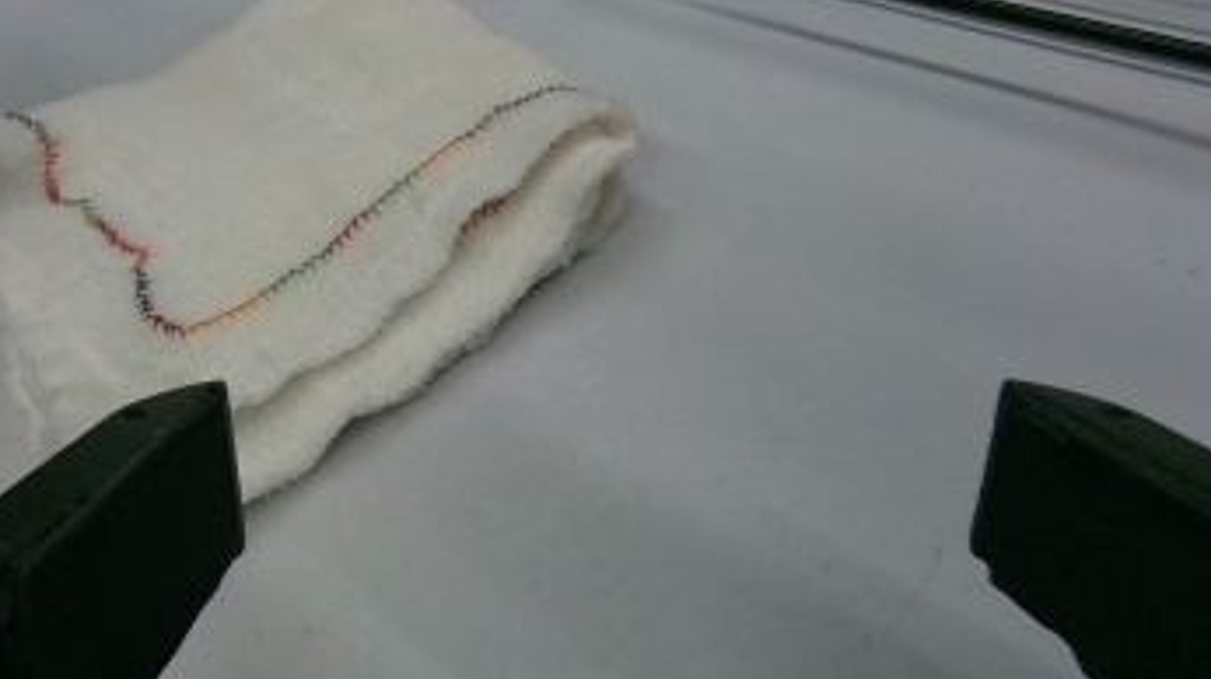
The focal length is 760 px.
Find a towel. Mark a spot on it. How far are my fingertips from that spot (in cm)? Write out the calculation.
Where the fingertips would meet: pixel (594, 397), depth ≈ 11.2 cm
Towel: pixel (281, 211), depth ≈ 17.6 cm
Ahead = object depth - fingertip depth = 17.6 - 11.2 = 6.4 cm
Right of the fingertips ≈ -6.7 cm
Down from the fingertips ≈ -3.9 cm
Total distance = √(ahead² + right² + down²) = √(6.4² + (-6.7)² + (-3.9)²) = 10.1 cm
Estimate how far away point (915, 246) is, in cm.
16.0
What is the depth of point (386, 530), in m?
0.143
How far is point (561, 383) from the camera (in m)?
0.155
